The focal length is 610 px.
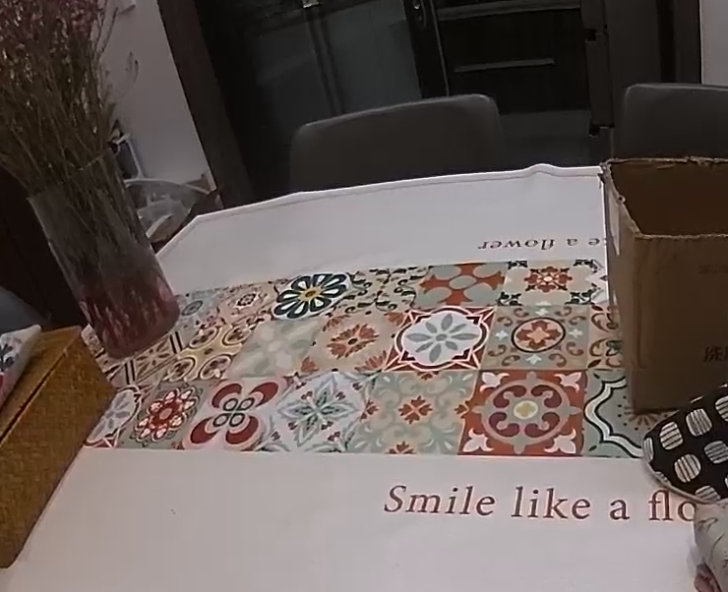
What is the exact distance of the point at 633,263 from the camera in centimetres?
36.2

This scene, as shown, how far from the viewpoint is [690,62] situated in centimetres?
139.0

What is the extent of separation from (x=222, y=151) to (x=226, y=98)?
193mm

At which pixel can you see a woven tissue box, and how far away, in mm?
(8, 444), 521 mm

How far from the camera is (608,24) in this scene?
1.625m

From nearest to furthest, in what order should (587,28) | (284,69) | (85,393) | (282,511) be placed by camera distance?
1. (282,511)
2. (85,393)
3. (587,28)
4. (284,69)

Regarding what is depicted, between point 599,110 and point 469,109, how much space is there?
42.35 inches

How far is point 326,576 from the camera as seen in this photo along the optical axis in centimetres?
38.1

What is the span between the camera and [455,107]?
3.133 feet

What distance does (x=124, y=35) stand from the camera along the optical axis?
1907mm

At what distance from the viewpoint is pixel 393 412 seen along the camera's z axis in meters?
0.504

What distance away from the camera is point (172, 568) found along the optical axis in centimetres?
43.0

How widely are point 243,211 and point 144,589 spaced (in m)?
0.772

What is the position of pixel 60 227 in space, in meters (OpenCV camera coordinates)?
(-0.370, -0.103, 0.672)

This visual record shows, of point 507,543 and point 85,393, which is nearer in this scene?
point 507,543

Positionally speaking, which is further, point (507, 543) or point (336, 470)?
point (336, 470)

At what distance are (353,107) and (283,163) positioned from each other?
35.7cm

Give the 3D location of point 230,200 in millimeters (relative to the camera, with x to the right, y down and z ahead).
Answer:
(-494, -366, 2187)
